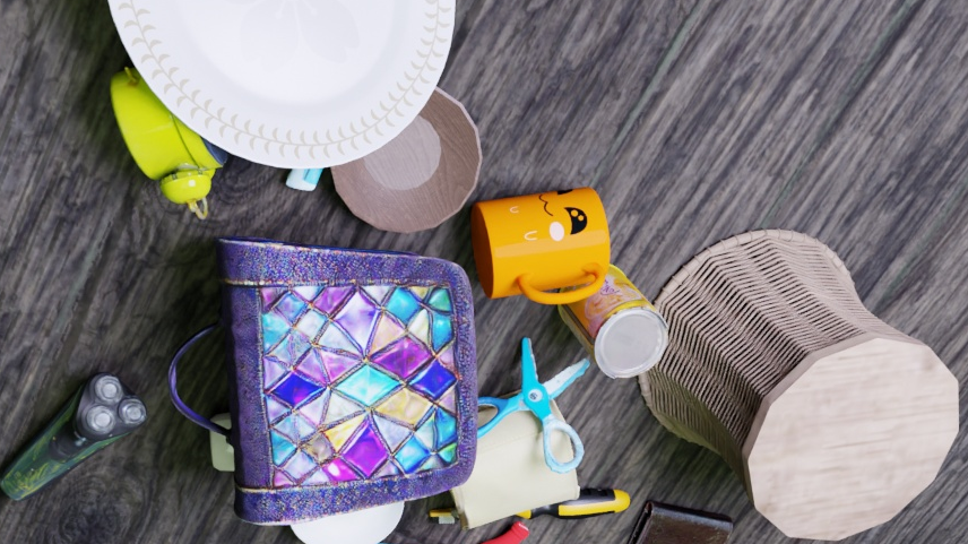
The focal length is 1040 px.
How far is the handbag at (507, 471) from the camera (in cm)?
94.1
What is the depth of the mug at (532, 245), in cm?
83.1
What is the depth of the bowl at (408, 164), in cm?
80.3
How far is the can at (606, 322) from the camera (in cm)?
87.9
